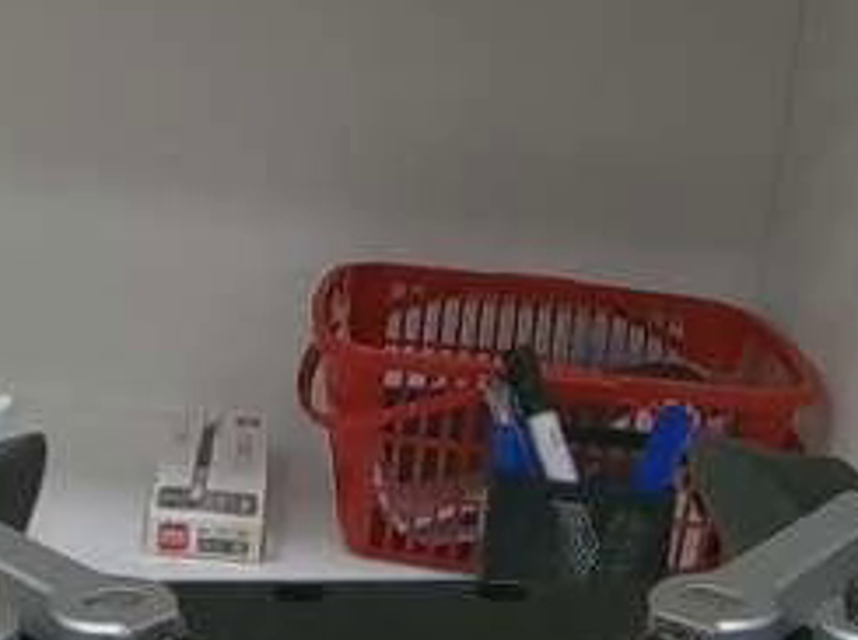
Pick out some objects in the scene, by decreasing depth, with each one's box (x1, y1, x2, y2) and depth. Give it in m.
- small white box: [144, 413, 270, 563]; 0.680 m
- red plastic basket: [301, 262, 823, 570]; 0.626 m
- black pen holder: [483, 427, 679, 584]; 0.515 m

